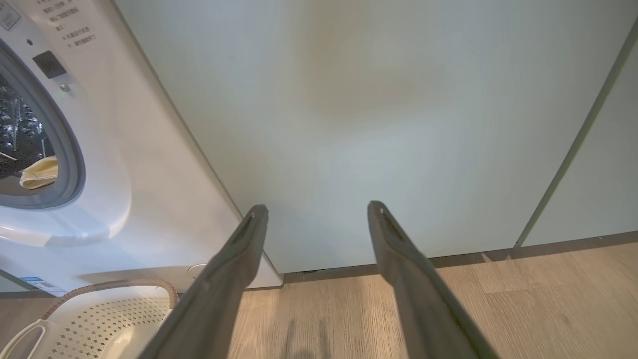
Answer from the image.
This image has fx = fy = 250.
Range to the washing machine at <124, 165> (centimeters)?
28.0 cm
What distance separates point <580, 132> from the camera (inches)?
9.9 in
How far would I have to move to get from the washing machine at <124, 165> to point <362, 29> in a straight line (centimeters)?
29.7 cm
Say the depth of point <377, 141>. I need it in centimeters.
26.1 cm
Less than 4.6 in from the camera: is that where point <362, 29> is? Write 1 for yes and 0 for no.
0
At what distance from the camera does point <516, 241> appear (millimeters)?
396 mm
